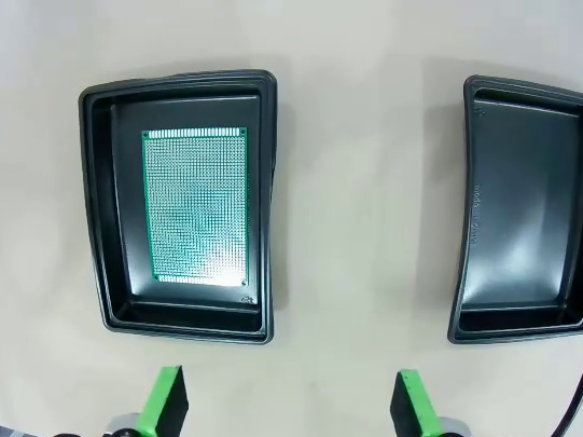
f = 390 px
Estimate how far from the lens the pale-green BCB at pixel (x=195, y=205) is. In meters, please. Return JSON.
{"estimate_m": 0.279}

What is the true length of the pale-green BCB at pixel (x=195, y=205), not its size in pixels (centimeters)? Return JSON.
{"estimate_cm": 11.9}

